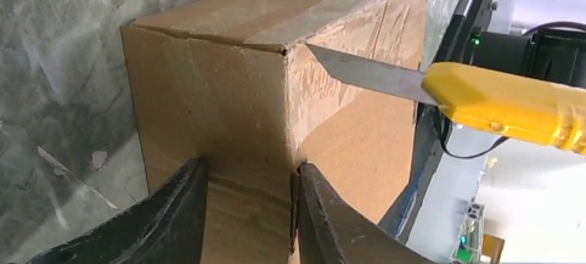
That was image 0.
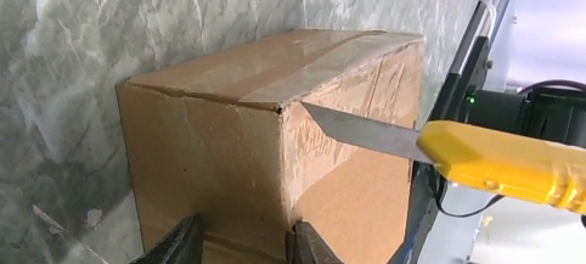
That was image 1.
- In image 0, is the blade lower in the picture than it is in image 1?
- No.
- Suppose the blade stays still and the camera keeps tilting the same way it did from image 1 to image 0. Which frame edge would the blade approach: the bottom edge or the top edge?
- The top edge.
